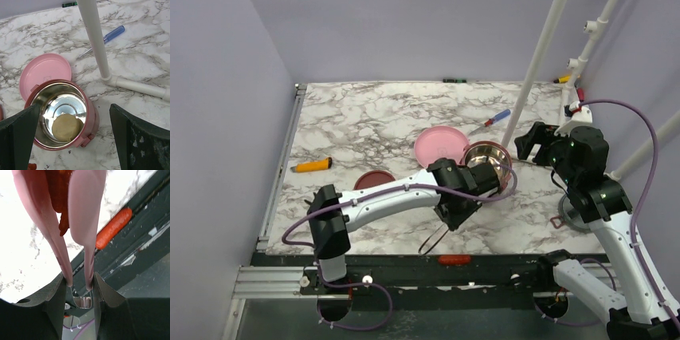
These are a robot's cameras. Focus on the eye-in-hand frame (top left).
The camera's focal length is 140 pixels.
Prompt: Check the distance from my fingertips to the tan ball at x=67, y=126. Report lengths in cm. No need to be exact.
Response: 16

